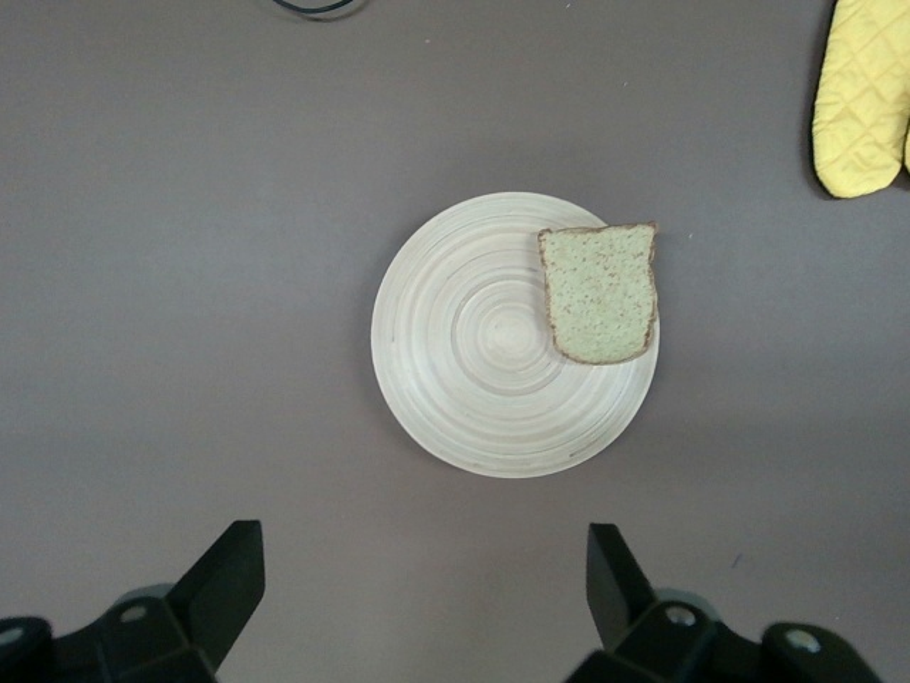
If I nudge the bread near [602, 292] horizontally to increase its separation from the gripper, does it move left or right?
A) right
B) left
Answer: A
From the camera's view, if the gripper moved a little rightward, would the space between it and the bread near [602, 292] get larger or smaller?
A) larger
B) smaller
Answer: B
